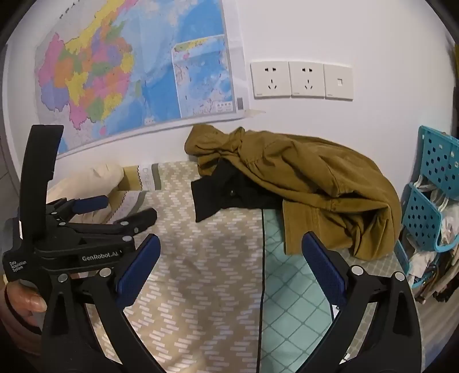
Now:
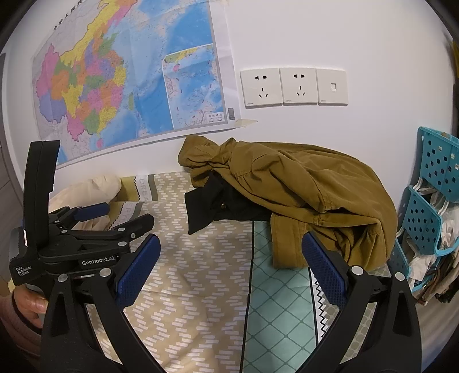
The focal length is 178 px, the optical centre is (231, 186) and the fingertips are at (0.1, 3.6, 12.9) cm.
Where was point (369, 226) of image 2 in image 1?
[380, 210]
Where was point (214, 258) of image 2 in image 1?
[224, 245]
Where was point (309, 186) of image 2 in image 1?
[323, 170]
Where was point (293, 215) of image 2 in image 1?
[305, 200]
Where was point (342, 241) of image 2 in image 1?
[352, 228]
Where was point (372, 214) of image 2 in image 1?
[382, 199]
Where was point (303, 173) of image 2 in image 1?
[316, 158]
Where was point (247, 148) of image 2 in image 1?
[257, 135]
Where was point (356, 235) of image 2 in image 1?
[365, 221]
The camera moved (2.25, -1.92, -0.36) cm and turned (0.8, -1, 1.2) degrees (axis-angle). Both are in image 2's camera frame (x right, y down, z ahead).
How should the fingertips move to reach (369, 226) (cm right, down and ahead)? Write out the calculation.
In image 1: (380, 210)
Lens distortion: too large to triangulate
Depth by eye ≈ 16.3 cm
Right of the camera ≈ 16.9 cm
Down from the camera ≈ 4.9 cm
Offset = (right, down, depth) - fingertips = (16.9, 4.9, 16.3) - (0.1, 3.6, 12.9) = (16.8, 1.3, 3.4) cm
If I closed now, would that point be between the fingertips? no
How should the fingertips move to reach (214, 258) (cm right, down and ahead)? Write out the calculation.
In image 1: (224, 245)
Lens distortion: too large to triangulate
Depth by eye ≈ 26.2 cm
Right of the camera ≈ -2.7 cm
Down from the camera ≈ 11.3 cm
Offset = (right, down, depth) - fingertips = (-2.7, 11.3, 26.2) - (0.1, 3.6, 12.9) = (-2.8, 7.7, 13.3) cm
If I closed now, would that point be between the fingertips? no
